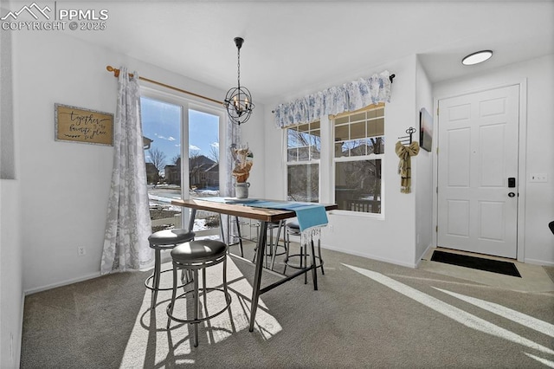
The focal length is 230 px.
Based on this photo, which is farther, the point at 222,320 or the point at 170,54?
the point at 170,54

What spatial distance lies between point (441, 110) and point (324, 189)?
229cm

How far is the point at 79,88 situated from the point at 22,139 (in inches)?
29.8

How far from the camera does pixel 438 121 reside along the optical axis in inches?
151

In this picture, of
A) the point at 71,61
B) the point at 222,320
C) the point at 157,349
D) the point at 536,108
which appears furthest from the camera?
the point at 536,108

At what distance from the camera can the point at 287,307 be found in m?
2.09

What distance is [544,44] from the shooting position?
2736 millimetres

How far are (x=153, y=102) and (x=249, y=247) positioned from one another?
8.73 feet

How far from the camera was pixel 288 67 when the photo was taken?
11.0 feet

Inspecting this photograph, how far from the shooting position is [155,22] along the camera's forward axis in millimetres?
2365

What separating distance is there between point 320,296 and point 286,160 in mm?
2745

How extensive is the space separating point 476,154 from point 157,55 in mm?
4718

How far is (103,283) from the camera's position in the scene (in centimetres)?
253

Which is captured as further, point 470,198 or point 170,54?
point 470,198

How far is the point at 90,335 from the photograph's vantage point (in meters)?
1.70

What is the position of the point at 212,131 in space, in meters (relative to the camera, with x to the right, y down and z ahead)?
(-1.13, -0.93, 4.08)

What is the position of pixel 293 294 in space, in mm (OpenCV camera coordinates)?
(159, 1092, 2311)

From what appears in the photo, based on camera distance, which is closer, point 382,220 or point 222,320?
point 222,320

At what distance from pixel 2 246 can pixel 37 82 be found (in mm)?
2268

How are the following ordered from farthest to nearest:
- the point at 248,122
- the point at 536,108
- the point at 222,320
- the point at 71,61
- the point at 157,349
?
the point at 248,122
the point at 536,108
the point at 71,61
the point at 222,320
the point at 157,349

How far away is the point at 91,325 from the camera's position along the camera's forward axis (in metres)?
1.82

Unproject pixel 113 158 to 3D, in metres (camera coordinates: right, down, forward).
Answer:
(-1.96, -0.31, 2.80)

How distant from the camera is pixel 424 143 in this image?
10.6ft
